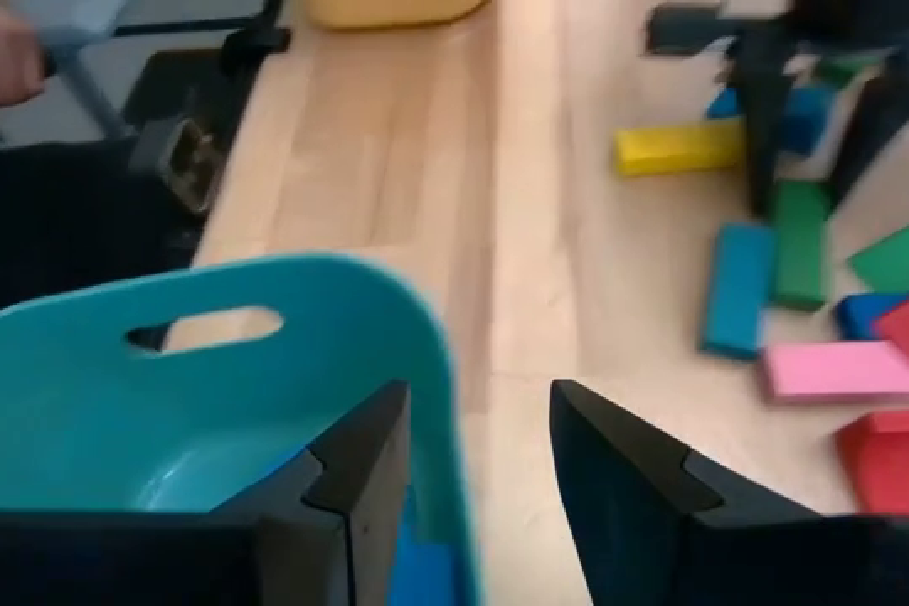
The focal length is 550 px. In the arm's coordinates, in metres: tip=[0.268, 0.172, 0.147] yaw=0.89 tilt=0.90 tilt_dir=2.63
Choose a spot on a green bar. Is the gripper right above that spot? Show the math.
Green bar: pixel (800, 209)
Where the gripper would land: (524, 520)
Gap right in the image ≈ 0.155 m
Gap up in the image ≈ 0.146 m
Image right, in the arm's axes = (cos(yaw), sin(yaw)) = (cos(0.89), sin(0.89)) = (0.629, 0.777)
Image up, in the arm's axes = (-sin(yaw), cos(yaw)) = (-0.777, 0.629)
Move = gap right × image right + gap up × image up = 0.155 × (0.629, 0.777) + 0.146 × (-0.777, 0.629) = (-0.016, 0.212) m
New position = tip + move = (0.268, 0.172) + (-0.016, 0.212) = (0.252, 0.384) m
Distance to move = √((-0.016)² + 0.212²) = 0.213 m
Lined up (within 0.02 m)? 0.213 ≥ 0.02, so no
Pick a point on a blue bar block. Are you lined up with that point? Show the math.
Blue bar block: pixel (744, 261)
Where the gripper would land: (524, 520)
Gap right in the image ≈ 0.120 m
Gap up in the image ≈ 0.118 m
Image right, in the arm's axes = (cos(yaw), sin(yaw)) = (cos(0.89), sin(0.89)) = (0.629, 0.777)
Image up, in the arm's axes = (-sin(yaw), cos(yaw)) = (-0.777, 0.629)
Move = gap right × image right + gap up × image up = 0.120 × (0.629, 0.777) + 0.118 × (-0.777, 0.629) = (-0.016, 0.167) m
New position = tip + move = (0.268, 0.172) + (-0.016, 0.167) = (0.252, 0.339) m
Distance to move = √((-0.016)² + 0.167²) = 0.168 m
Lined up (within 0.02 m)? 0.168 ≥ 0.02, so no
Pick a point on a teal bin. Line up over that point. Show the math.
Teal bin: pixel (47, 418)
Where the gripper would land: (524, 520)
Gap right in the image ≈ -0.175 m
Gap up in the image ≈ 0.029 m
Image right, in the arm's axes = (cos(yaw), sin(yaw)) = (cos(0.89), sin(0.89)) = (0.629, 0.777)
Image up, in the arm's axes = (-sin(yaw), cos(yaw)) = (-0.777, 0.629)
Move = gap right × image right + gap up × image up = -0.175 × (0.629, 0.777) + 0.029 × (-0.777, 0.629) = (-0.133, -0.118) m
New position = tip + move = (0.268, 0.172) + (-0.133, -0.118) = (0.135, 0.054) m
Distance to move = √((-0.133)² + (-0.118)²) = 0.178 m
Lined up already (within 0.02 m)? 0.178 ≥ 0.02, so no
